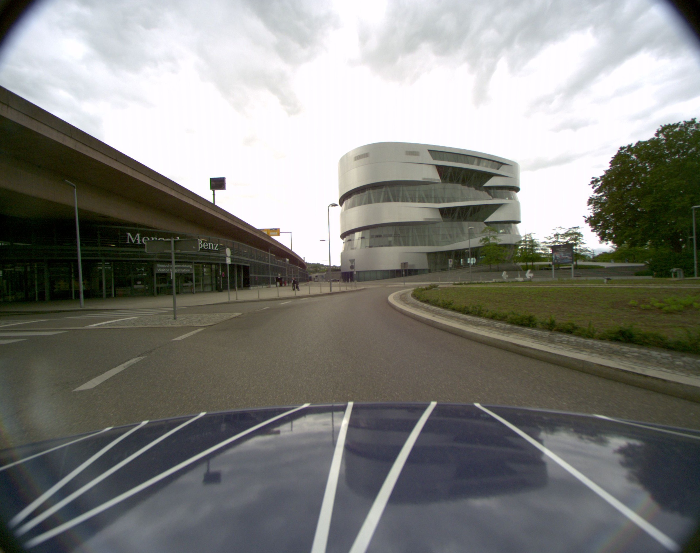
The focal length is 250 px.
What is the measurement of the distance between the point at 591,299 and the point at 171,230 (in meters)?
37.9

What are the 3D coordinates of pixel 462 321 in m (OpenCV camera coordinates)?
(3.21, 1.23, 7.12)

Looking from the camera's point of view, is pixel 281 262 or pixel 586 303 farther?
pixel 281 262

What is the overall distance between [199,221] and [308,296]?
25608mm

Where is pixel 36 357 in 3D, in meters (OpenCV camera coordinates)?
(-7.54, 1.87, 5.89)

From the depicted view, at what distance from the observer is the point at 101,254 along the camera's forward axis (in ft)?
77.7

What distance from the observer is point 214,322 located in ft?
32.4

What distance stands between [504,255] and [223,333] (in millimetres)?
74759

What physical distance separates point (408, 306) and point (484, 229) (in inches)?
2686

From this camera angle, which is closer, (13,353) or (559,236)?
(13,353)

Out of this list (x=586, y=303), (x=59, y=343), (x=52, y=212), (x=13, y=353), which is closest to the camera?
(x=13, y=353)

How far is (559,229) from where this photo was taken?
67340mm

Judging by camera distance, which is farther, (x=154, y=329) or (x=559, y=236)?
(x=559, y=236)

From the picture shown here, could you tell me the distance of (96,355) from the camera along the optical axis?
594 centimetres

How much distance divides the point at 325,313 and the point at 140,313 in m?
11.1

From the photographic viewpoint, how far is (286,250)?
73.4 meters

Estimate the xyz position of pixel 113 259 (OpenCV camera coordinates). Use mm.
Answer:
(-23111, -1923, 23921)

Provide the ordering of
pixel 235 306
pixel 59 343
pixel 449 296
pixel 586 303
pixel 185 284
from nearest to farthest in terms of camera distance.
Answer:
1. pixel 59 343
2. pixel 586 303
3. pixel 449 296
4. pixel 235 306
5. pixel 185 284

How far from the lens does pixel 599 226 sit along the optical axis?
44.6 metres

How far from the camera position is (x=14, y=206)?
59.9ft

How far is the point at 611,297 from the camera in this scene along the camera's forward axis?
8.91 meters

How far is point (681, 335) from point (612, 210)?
51281 millimetres

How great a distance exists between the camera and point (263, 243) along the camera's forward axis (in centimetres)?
5803
